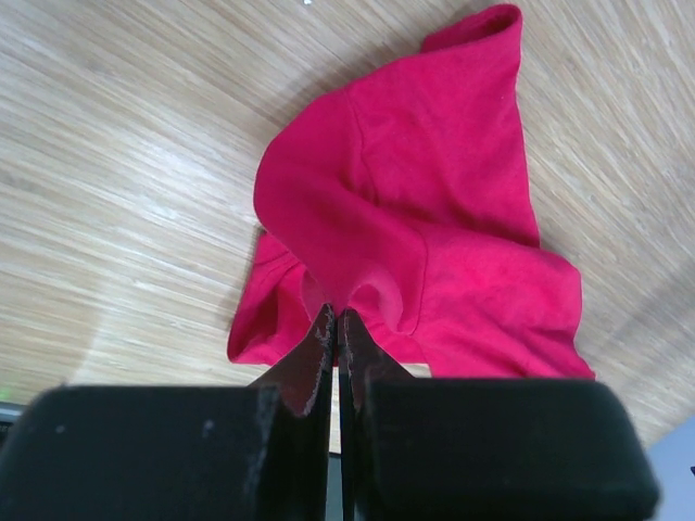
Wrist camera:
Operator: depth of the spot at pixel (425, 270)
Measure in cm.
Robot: 27.9 cm
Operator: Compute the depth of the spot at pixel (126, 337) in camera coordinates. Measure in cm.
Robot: 27.0 cm
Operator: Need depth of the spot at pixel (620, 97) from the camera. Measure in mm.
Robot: 281 mm
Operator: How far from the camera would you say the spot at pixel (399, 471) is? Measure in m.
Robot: 0.030 m
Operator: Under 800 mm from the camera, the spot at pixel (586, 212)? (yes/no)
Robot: yes
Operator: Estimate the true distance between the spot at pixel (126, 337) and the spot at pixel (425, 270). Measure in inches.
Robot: 7.7 in
